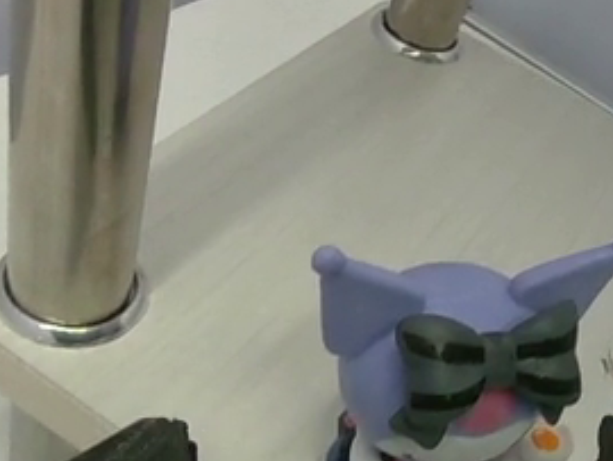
### Is point [423, 291] at a shallower depth than point [584, 123]?
Yes

### Range to the dark striped bow at [452, 384], in cm? No need to be exact.
13

### distance camera point [341, 353]
Give it in cm. No need to be exact.
15

### Is point [237, 10] nearer to the camera than the chrome leg at [89, 39], or the other way round?
chrome leg at [89, 39]

### Measure point [423, 291] to point [237, 10], straight line. Give it in cm. No need to be exact.
30

